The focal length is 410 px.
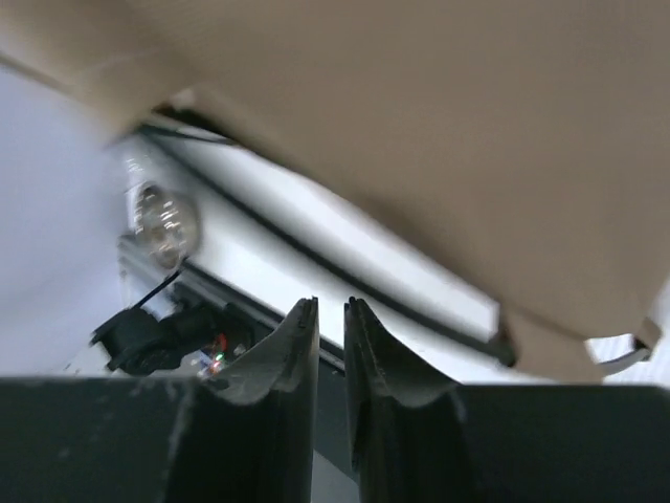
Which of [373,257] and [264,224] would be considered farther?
[264,224]

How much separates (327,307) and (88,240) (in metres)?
0.552

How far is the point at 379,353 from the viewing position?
0.297 feet

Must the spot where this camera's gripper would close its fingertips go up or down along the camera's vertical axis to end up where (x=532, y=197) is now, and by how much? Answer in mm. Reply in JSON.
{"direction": "up", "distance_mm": 55}

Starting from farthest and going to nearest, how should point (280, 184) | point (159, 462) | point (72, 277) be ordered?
1. point (72, 277)
2. point (280, 184)
3. point (159, 462)

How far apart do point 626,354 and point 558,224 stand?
0.099m

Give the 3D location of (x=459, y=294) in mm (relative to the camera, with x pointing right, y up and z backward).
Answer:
(102, -31, -339)

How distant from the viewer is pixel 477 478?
2.9cm

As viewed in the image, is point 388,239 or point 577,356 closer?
point 577,356

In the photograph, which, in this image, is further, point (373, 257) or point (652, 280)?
point (373, 257)

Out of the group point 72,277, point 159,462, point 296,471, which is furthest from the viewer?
point 72,277

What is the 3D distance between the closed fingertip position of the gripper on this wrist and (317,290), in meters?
0.301

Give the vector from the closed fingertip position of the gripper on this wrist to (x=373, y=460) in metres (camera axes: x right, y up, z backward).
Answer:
(0.007, -0.012, 0.090)

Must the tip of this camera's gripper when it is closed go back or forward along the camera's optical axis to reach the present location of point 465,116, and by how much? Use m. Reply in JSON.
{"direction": "forward", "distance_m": 0.112}

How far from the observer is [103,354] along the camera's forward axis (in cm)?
49.5

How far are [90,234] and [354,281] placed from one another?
1.927 feet

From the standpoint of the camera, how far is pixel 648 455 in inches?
1.19

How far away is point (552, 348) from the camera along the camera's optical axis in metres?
0.280

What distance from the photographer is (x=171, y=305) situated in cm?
67.5

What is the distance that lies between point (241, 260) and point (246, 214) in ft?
0.214

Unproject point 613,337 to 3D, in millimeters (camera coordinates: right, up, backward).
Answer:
(184, -54, -269)

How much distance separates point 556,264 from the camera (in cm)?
26.5

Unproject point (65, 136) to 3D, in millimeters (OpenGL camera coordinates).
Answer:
(-452, 201, -675)

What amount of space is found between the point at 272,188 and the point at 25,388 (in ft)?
1.442

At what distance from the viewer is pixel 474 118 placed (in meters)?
0.260

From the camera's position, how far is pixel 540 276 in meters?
0.272
